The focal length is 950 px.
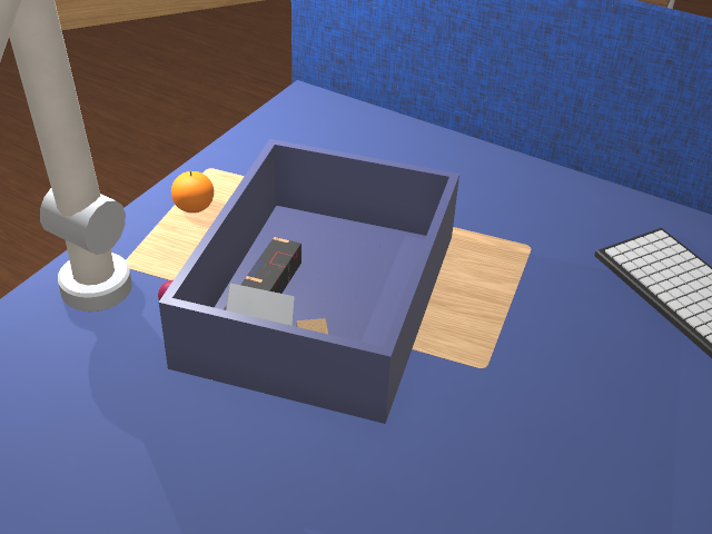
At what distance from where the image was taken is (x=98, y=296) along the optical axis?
1310mm

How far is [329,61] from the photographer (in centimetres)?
179.2

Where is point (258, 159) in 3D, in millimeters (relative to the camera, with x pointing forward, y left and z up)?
(1424, 147, 162)

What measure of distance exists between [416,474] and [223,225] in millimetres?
435

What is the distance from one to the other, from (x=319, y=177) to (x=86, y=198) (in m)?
0.388

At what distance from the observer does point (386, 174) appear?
1.433 meters

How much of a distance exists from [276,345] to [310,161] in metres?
0.397

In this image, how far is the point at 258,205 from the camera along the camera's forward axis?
144.2cm

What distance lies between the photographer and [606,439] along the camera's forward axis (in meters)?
1.186

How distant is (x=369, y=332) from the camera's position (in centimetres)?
131.3

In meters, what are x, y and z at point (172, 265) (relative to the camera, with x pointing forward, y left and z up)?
(1.414, 0.276, 0.003)

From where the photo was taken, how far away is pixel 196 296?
4.141 ft

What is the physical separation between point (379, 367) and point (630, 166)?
683mm

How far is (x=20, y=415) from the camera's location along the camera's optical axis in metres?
1.180

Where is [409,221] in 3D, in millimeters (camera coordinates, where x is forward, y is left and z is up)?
(1476, -84, 70)

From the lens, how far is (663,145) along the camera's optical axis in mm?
1531

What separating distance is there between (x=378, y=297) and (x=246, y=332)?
27.0 cm

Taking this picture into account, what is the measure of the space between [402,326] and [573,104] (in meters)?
0.619
